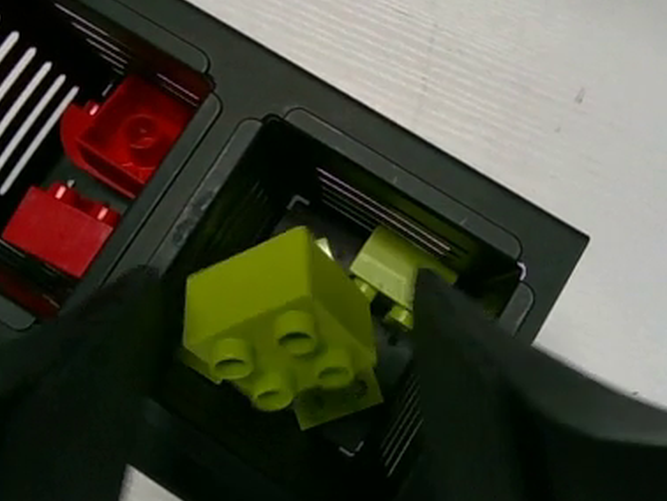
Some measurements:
<question>How far off is the spot at pixel <332, 140> from whoever took this picture?</question>
<answer>Around 7 inches.</answer>
<question>How far off is the spot at pixel <524, 150> from whoever took this picture?</question>
<answer>Around 12 inches.</answer>
<question>How far off is the spot at pixel <380, 32> from whoever took this picture?</question>
<answer>Around 12 inches.</answer>
<question>How far off is the spot at pixel <507, 209> from whoever took this picture?</question>
<answer>Around 7 inches.</answer>
<question>How far off is the spot at pixel <39, 314> from whoever took this picture?</question>
<answer>Around 7 inches.</answer>
<question>How far off is the spot at pixel <129, 443> from whoever took this picture?</question>
<answer>Around 5 inches.</answer>
